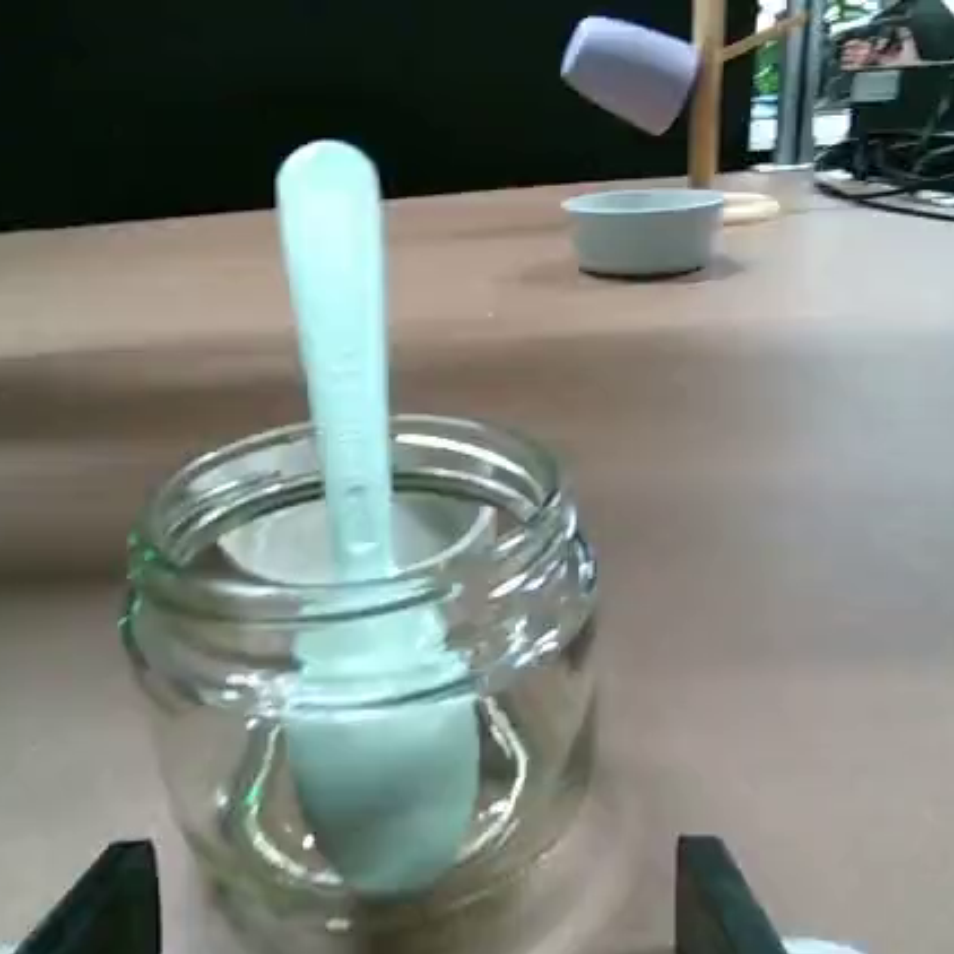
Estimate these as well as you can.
Input: The green IKEA spoon at x=356, y=566 relative to the end effector axis, up/down, as seen from the wrist camera? (Unit: centimeters)
Output: up 5.0
Input: How far forward is the green IKEA spoon at x=356, y=566, measured from the fingertips along where the gripper points? (Unit: centimeters)
Output: 1.4
